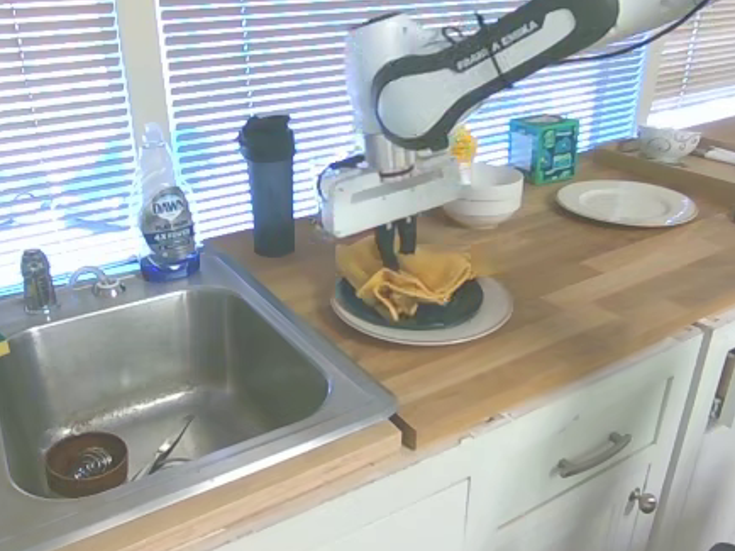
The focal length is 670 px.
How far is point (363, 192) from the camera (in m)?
0.87
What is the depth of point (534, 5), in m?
0.62
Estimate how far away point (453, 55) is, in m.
0.66
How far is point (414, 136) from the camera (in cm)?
71.1
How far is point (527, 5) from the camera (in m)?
0.62
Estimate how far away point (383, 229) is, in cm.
90.6
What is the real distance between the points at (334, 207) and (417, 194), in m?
0.12
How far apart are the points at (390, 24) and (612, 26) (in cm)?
25.3
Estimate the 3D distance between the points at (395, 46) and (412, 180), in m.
0.18
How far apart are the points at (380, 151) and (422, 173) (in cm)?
8.7
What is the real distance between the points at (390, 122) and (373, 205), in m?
0.18
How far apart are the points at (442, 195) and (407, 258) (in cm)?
9.9
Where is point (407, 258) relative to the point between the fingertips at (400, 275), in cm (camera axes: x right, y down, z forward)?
0.7, -2.4, -1.9
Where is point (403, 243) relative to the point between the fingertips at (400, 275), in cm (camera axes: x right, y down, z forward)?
0.0, -4.5, -3.1
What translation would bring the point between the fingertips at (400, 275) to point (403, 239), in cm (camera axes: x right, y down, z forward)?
0.0, -4.9, -3.3
